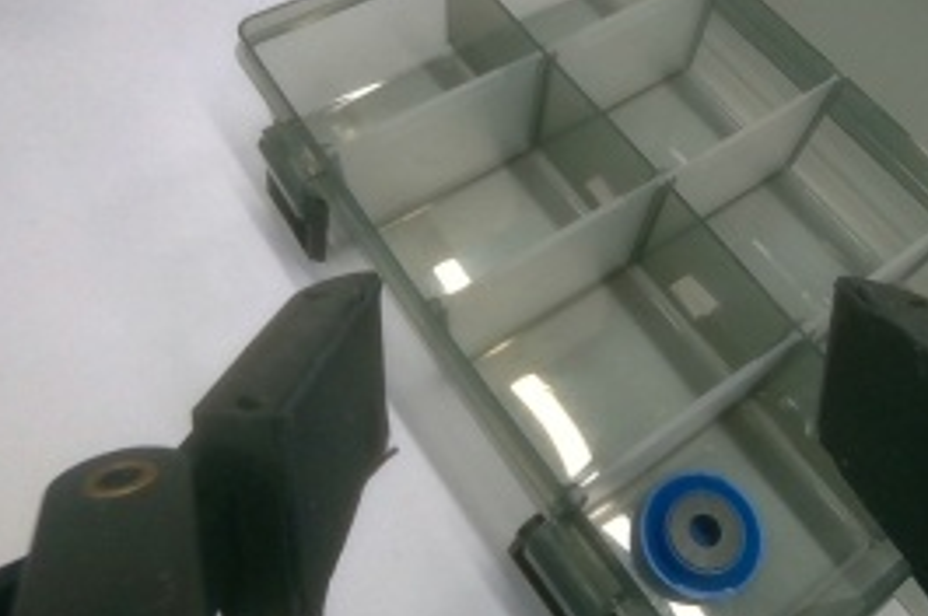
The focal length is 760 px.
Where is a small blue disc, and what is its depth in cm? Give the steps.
Position in the image: (698, 530)
Edges: (679, 478), (718, 598)
Span in the image = √((718 − 679)² + (598 − 478)²) = 126 px
Actual span ≈ 2.7 cm
Distance from the camera = focal length × actual span / span in the image = 760 × 2.7 / 126 = 16.3 cm
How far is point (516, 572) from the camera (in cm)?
17.6
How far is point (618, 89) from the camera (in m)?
0.24
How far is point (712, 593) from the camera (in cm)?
16.9
